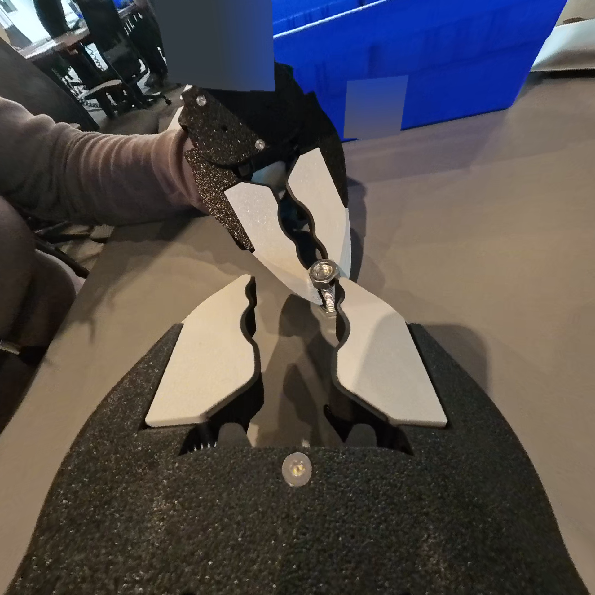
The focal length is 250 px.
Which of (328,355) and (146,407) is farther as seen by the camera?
(328,355)

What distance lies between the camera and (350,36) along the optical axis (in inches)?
8.04

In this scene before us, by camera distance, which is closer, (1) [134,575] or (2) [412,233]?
(1) [134,575]

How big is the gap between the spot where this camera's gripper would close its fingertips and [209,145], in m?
0.095

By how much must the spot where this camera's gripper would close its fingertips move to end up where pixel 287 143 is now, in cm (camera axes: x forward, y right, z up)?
(0.9, -0.5, 8.4)

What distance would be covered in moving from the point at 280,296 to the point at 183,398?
134 millimetres

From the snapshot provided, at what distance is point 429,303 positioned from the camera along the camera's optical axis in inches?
6.42

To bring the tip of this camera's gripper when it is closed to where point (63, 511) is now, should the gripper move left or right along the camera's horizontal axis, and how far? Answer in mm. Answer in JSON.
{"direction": "left", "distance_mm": 42}

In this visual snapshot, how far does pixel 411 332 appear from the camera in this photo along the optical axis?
8.8 centimetres

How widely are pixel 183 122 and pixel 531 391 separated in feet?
0.788

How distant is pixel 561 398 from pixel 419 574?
5.48 inches

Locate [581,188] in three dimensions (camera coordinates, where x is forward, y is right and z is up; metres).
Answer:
(0.181, 0.205, 0.079)

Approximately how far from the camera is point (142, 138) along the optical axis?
0.801 ft

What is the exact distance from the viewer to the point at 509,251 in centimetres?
16.9

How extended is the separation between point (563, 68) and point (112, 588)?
0.442 meters

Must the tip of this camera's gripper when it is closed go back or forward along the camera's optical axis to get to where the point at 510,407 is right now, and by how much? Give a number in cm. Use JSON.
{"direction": "back", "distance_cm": 1.8}

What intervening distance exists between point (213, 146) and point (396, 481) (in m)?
0.174

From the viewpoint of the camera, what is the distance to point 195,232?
266 mm

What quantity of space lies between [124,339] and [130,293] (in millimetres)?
51

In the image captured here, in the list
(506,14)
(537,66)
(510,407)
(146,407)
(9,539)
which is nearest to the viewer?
(146,407)

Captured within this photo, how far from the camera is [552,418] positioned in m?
0.118

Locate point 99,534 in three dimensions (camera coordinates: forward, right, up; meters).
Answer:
(0.041, -0.032, -0.039)

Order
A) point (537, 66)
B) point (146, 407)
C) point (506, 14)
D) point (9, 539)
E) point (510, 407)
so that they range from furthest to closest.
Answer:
point (537, 66) → point (506, 14) → point (9, 539) → point (510, 407) → point (146, 407)

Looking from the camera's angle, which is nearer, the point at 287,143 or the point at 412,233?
the point at 287,143

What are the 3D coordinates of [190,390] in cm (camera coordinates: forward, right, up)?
(6.8, -2.9, -2.5)

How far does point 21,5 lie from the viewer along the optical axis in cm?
328.0

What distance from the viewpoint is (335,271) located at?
143 mm
